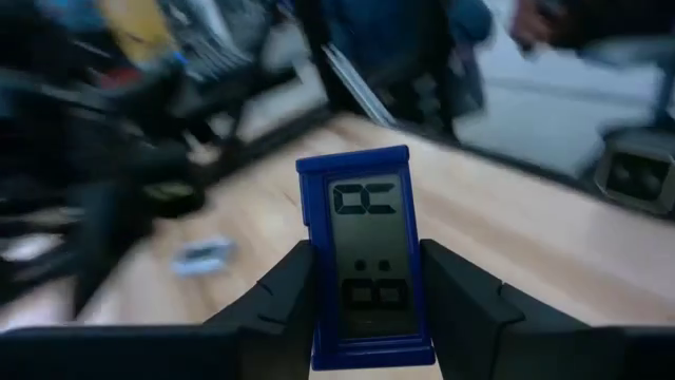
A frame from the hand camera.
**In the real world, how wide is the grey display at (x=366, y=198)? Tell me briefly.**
Maybe 0.019 m.

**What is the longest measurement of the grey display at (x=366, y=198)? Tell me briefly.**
0.042 m end to end.

